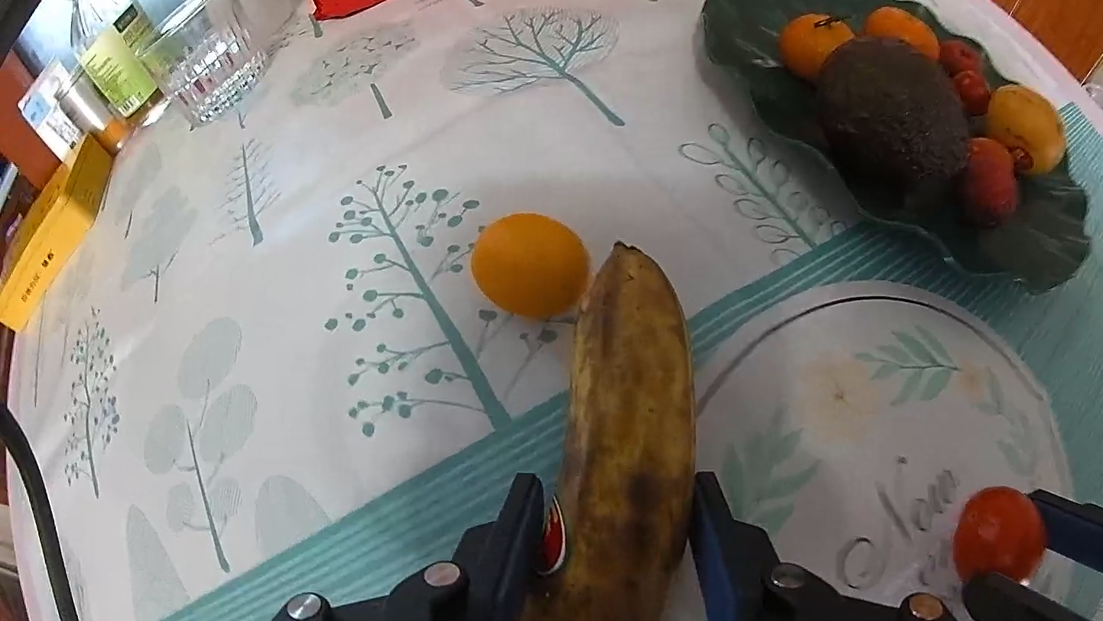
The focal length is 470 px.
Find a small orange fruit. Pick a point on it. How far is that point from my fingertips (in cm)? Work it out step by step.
Where the fingertips would meet: at (606, 491), depth ≈ 13.1 cm
Small orange fruit: at (527, 262), depth ≈ 12.9 cm
Forward = object depth − fingertip depth = 12.9 − 13.1 = -0.2 cm
Right of the fingertips ≈ -2.3 cm
Down from the fingertips ≈ -6.5 cm
Distance = √(forward² + right² + down²) = √((-0.2)² + (-2.3)² + (-6.5)²) = 6.9 cm
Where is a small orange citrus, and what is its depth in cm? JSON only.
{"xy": [887, 21], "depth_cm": 16.6}
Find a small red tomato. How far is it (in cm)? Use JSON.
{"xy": [964, 82], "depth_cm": 17.2}
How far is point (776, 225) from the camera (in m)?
0.163
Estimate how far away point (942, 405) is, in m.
0.141
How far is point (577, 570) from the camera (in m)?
0.092
